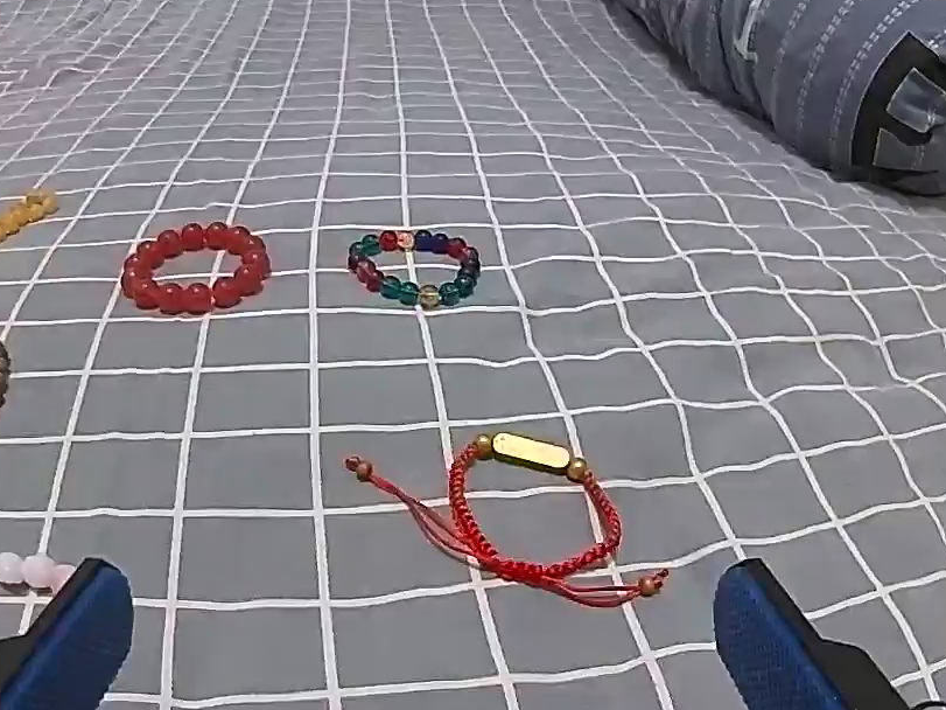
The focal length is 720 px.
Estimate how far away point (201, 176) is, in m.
0.435
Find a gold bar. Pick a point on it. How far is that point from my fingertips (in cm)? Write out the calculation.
Where the fingertips would meet: pixel (437, 566), depth ≈ 12.9 cm
Gold bar: pixel (512, 449), depth ≈ 26.6 cm
Ahead = object depth − fingertip depth = 26.6 − 12.9 = 13.7 cm
Right of the fingertips ≈ 2.9 cm
Down from the fingertips ≈ -0.6 cm
Total distance = √(ahead² + right² + down²) = √(13.7² + 2.9² + (-0.6)²) = 14.0 cm
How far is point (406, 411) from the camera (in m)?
0.283
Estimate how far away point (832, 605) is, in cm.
21.4
